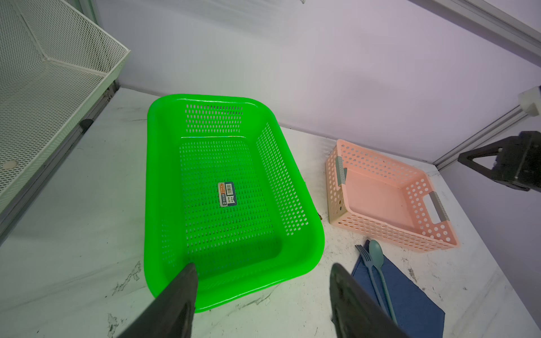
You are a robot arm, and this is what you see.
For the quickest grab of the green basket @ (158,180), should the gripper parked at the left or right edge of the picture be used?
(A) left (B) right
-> (A)
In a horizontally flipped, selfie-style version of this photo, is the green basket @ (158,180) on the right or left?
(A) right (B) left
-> (A)
